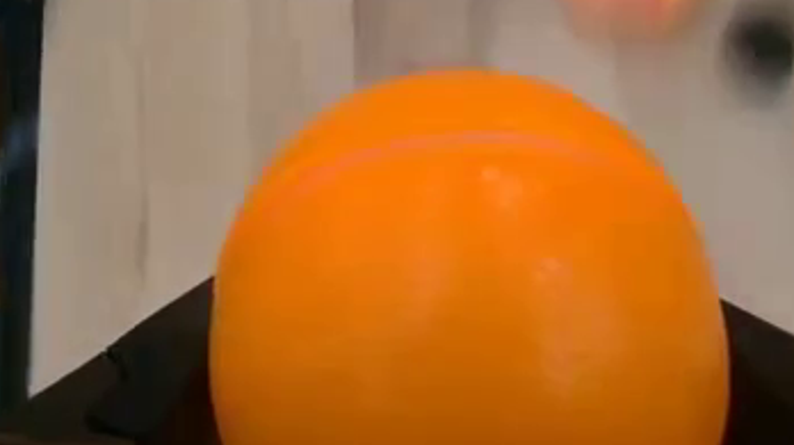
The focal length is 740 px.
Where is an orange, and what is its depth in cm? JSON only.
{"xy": [473, 366], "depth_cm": 6.2}
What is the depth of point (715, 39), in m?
0.249
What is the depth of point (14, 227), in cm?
31.5
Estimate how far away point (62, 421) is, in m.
0.060
